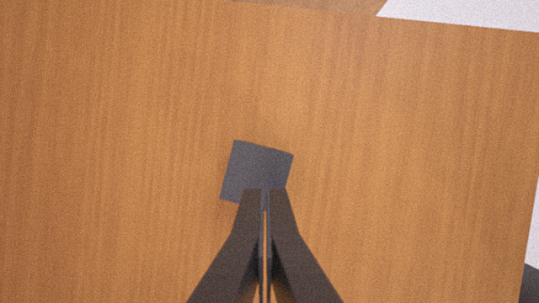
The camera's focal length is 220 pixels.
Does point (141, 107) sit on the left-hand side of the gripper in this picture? yep
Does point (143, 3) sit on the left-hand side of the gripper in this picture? yep
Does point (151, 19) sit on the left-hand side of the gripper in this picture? yep
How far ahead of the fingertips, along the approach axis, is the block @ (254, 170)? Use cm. 8.3
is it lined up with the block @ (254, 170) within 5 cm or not yep
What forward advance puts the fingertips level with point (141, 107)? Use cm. 15.9
